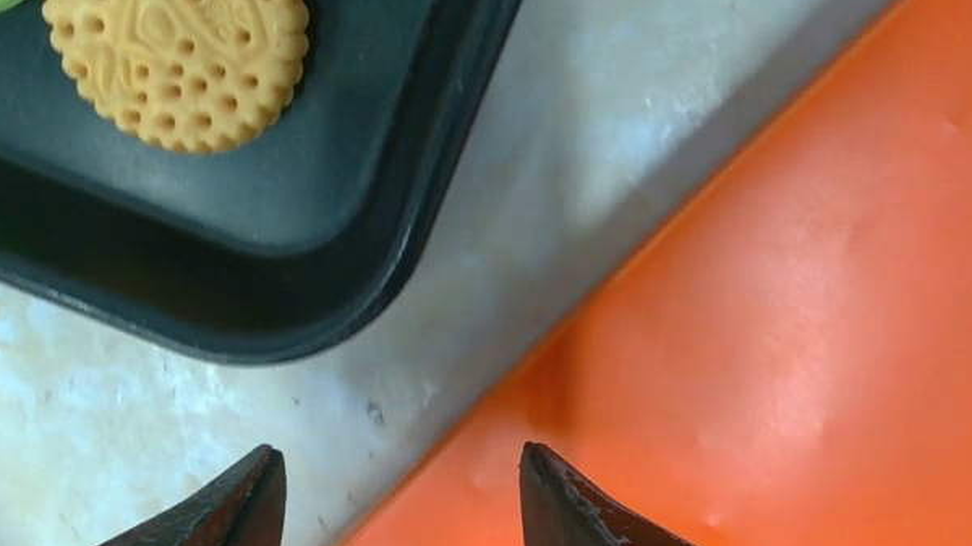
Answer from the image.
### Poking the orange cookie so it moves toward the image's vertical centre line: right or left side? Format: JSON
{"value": "left"}

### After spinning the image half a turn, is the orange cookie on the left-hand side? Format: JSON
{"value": "no"}

